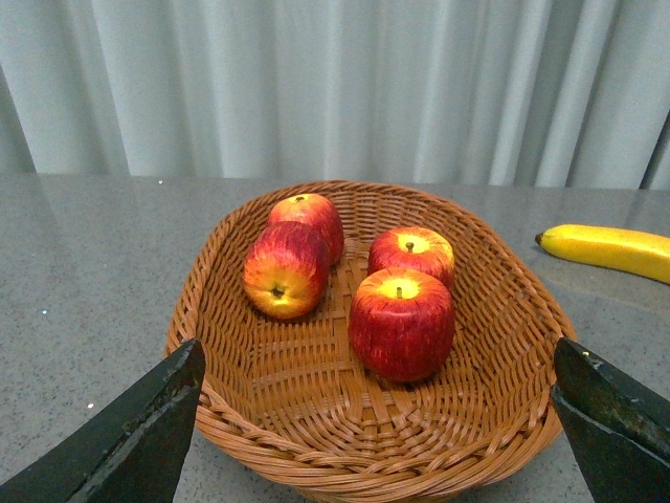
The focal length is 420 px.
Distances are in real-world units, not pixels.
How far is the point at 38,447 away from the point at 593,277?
0.478 m

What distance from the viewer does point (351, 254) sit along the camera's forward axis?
1.381 ft

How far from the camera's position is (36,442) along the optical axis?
244 millimetres

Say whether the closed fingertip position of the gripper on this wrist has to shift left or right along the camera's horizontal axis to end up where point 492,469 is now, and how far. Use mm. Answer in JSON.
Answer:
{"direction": "right", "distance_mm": 53}

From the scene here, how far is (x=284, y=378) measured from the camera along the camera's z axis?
27.4 centimetres

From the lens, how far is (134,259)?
432 millimetres

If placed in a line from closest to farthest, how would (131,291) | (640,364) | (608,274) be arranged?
(640,364), (131,291), (608,274)

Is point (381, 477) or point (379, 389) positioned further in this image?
point (379, 389)

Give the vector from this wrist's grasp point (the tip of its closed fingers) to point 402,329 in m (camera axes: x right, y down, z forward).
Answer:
(0.030, 0.020, 0.139)

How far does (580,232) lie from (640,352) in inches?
6.06

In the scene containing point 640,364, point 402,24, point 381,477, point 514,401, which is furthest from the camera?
point 402,24

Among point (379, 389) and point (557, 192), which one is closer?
point (379, 389)

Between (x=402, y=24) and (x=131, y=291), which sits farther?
(x=402, y=24)

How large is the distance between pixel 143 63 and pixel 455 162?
48.4cm

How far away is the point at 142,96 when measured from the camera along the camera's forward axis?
1.993ft

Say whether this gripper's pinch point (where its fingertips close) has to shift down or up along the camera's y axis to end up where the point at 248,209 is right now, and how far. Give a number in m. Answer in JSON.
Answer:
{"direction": "up", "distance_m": 0.066}

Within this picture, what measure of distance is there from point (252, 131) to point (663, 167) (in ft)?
2.060

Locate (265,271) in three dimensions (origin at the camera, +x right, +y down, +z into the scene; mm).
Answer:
(-50, 10, 301)

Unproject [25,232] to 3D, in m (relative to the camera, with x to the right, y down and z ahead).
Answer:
(-0.364, -0.030, 0.488)

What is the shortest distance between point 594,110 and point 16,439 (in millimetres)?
758

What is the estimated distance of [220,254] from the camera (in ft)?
1.052

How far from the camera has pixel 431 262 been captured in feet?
0.980

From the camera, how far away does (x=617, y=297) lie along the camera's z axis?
39.1cm

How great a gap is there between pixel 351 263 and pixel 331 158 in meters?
0.281

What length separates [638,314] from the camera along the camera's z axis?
0.367m

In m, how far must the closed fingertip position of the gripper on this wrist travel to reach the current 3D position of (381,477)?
0.085

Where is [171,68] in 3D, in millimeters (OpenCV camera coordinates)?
(-240, -277, 608)
